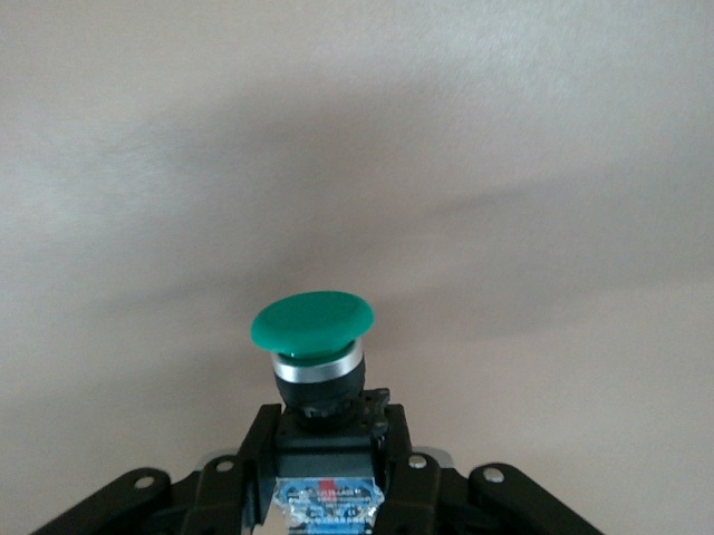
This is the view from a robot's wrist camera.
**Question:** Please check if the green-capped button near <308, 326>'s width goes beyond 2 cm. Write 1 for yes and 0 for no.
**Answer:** 1

